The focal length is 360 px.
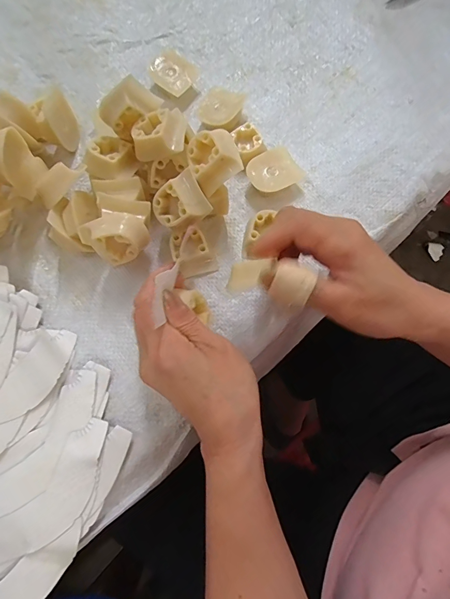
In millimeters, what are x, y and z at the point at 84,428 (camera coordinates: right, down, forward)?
(-105, 97, 268)

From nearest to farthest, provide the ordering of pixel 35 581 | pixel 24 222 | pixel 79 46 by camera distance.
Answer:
1. pixel 35 581
2. pixel 24 222
3. pixel 79 46

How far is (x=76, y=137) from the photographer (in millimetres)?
334

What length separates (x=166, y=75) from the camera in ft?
1.122

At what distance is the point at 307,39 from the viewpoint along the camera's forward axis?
37.0 cm

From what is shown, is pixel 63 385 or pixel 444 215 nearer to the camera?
pixel 63 385

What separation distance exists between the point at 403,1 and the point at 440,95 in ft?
0.392

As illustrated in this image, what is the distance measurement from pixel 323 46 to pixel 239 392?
0.358 meters

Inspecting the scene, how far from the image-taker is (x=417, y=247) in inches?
41.99

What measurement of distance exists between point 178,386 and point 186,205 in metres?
0.135

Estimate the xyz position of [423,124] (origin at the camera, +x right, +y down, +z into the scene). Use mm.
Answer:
(186, -164, 335)

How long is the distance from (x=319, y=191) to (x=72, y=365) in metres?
0.260

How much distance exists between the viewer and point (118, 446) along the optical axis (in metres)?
0.265

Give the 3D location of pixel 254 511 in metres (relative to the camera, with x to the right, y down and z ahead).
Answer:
(0.018, 0.130, 0.220)

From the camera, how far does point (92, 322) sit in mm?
298

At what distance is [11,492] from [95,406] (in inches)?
3.10

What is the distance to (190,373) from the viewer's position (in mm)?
215

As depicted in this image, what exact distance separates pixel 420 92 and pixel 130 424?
39.9cm

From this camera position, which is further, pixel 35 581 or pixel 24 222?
pixel 24 222

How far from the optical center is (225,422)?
0.718 feet

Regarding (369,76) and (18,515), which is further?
(369,76)

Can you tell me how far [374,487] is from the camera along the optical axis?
31.9 cm

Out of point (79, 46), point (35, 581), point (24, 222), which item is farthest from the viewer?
point (79, 46)
